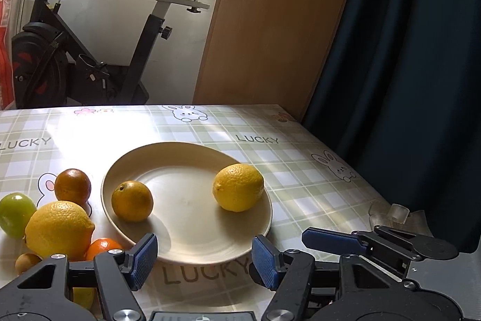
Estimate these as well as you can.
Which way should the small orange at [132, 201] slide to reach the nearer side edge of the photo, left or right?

Left.

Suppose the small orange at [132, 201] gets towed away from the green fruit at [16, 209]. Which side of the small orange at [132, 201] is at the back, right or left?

Left.

